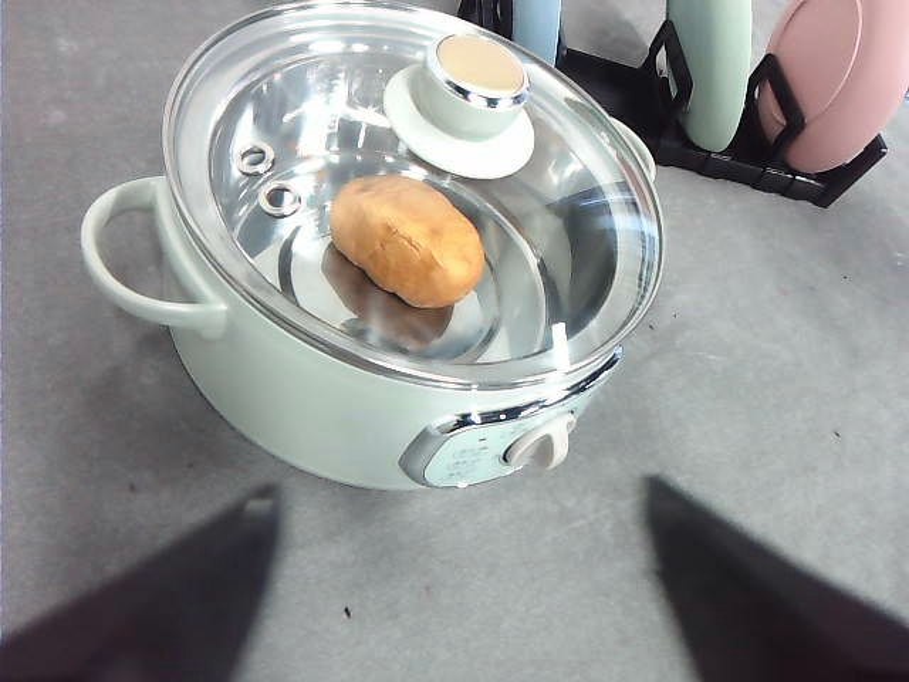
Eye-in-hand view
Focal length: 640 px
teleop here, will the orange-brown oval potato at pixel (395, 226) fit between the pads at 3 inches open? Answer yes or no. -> yes
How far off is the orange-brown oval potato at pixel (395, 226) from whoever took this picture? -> 13.4 inches
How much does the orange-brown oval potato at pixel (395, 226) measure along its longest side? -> 3.5 inches
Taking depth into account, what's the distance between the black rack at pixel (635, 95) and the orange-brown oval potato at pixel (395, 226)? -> 16.6 inches
